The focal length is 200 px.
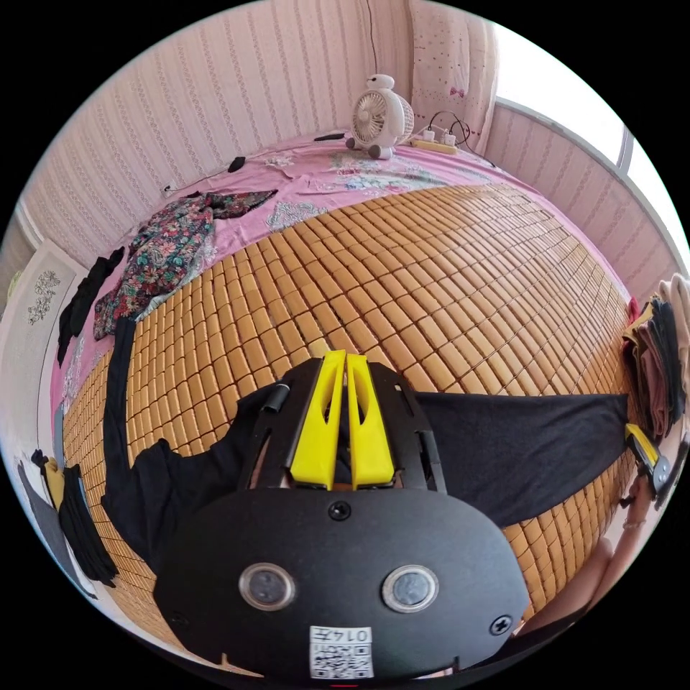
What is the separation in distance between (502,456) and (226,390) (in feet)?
1.12

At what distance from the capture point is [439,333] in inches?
9.29

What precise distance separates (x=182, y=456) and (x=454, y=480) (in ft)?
1.10

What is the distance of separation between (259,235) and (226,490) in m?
0.44

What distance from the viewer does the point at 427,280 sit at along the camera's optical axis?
27.1cm

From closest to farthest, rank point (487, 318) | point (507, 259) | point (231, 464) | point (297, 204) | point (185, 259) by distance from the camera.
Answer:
point (231, 464), point (487, 318), point (507, 259), point (185, 259), point (297, 204)

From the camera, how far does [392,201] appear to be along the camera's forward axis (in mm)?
367

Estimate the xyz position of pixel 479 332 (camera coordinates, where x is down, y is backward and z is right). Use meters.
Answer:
(-0.025, -0.232, 0.174)

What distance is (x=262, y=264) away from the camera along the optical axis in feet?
1.03

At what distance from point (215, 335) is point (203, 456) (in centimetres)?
17.1

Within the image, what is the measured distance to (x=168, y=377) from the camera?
0.805 ft

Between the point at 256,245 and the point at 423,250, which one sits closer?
the point at 423,250

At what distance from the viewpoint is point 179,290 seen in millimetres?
323

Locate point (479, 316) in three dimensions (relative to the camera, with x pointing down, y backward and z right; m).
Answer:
(-0.048, -0.241, 0.183)

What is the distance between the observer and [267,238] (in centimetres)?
34.5

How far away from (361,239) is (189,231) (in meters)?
0.42

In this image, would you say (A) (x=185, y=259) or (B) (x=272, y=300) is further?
(A) (x=185, y=259)

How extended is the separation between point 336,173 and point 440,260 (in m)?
0.47

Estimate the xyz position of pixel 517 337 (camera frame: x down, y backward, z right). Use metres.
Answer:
(-0.020, -0.224, 0.240)

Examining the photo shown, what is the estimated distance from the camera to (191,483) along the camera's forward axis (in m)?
0.18

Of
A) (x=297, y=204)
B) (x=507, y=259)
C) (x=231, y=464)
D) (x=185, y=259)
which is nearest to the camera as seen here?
(x=231, y=464)

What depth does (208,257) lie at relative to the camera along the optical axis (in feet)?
1.15

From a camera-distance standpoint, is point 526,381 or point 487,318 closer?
point 526,381
